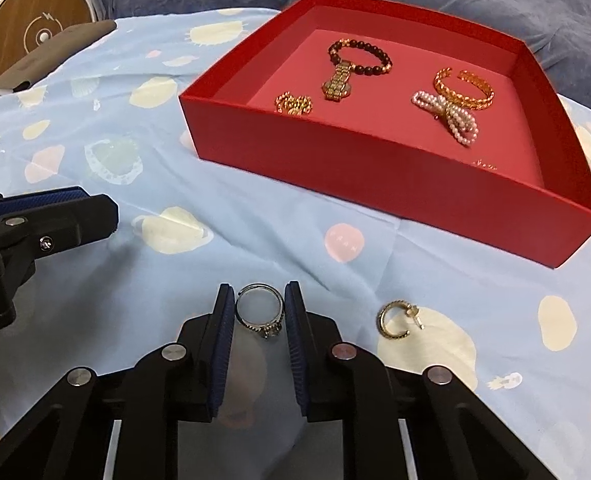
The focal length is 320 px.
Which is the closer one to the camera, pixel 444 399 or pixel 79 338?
pixel 444 399

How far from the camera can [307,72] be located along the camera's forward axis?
24.5 cm

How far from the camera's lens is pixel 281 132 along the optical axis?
146 millimetres

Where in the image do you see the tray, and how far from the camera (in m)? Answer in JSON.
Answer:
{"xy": [386, 180], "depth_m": 0.146}

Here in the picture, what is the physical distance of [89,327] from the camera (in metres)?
0.129

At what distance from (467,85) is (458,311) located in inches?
8.61

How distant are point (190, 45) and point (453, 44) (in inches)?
11.33

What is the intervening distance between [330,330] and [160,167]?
148 mm

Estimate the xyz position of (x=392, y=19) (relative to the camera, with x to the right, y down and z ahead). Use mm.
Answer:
(110, -224, 260)

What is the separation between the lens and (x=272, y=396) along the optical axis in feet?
0.390

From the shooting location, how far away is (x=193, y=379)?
0.072 meters

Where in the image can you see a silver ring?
(260, 309)

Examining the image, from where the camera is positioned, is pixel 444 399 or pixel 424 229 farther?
pixel 424 229

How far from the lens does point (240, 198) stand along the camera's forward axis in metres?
0.168

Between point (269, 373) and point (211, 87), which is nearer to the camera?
point (269, 373)

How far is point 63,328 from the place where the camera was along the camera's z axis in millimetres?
127

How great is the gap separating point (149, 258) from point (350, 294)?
0.102m

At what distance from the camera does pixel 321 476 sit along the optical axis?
100 mm

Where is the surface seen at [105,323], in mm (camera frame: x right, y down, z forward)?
(-91, 43, 131)

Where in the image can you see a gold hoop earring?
(396, 320)
